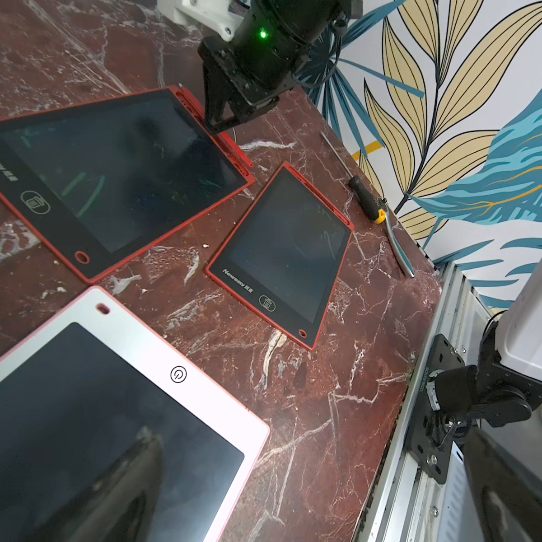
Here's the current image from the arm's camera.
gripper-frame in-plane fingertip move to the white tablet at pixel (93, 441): 14.9 centimetres left, 10.1 centimetres down
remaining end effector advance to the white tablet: 7.1 centimetres
